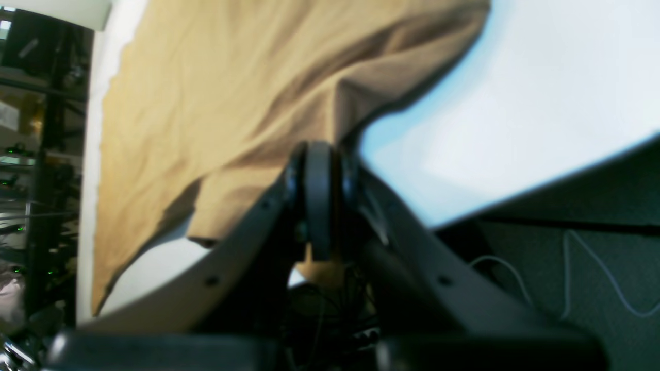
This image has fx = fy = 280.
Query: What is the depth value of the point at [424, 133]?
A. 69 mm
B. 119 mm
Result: B
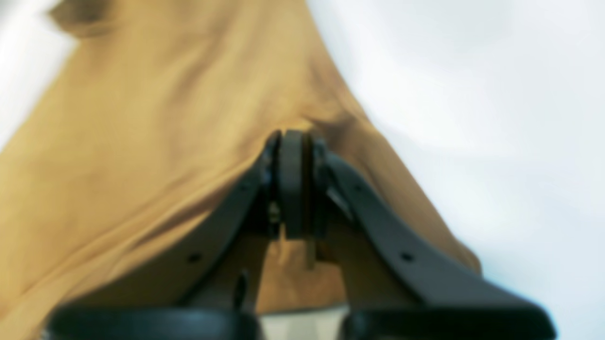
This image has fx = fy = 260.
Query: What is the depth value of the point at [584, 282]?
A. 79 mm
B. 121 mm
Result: B
